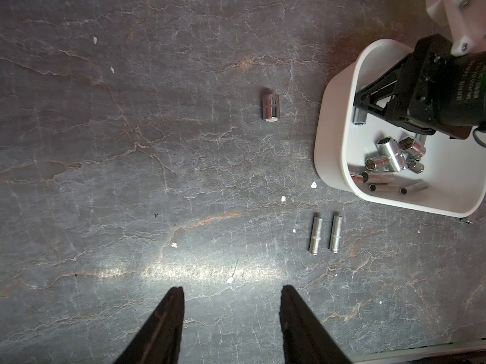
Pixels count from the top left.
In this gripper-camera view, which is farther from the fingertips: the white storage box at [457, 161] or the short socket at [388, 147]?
The white storage box.

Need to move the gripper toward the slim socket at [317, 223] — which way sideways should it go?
Right.

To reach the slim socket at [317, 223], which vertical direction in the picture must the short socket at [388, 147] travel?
Down.

